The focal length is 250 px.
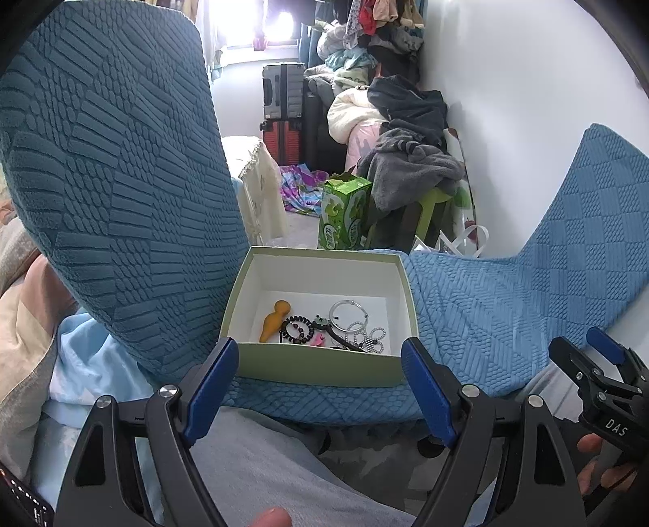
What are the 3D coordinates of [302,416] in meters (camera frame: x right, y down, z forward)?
(-0.024, 0.206, 0.313)

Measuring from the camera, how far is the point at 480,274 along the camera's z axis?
53.1 cm

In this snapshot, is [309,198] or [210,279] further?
[309,198]

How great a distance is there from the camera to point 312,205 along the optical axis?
1.368m

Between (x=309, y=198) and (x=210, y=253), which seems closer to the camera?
(x=210, y=253)

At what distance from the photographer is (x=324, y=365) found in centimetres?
29.5

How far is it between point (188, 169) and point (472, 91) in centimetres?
117.9

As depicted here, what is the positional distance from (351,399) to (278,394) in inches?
4.21

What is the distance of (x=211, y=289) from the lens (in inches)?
13.72

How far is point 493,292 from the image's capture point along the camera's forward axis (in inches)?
19.34

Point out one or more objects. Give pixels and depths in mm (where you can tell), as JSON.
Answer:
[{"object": "silver hoop", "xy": [347, 314]}, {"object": "green carton", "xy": [343, 213], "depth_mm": 935}, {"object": "orange gourd-shaped charm", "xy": [274, 320], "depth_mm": 397}, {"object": "dark bead bracelet", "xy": [298, 330]}, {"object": "pale green cardboard box", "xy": [321, 369], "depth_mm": 303}, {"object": "beaded chain", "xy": [369, 337]}]

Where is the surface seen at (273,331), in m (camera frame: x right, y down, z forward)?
(-0.075, 0.097, 0.392)

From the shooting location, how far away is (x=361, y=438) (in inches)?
24.18

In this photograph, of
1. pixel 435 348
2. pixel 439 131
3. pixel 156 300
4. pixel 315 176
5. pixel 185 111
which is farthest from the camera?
pixel 315 176

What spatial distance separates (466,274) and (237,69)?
89.52 inches

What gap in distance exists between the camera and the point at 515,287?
510mm

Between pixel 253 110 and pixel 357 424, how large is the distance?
237.3 cm

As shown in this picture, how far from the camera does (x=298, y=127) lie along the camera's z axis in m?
1.459
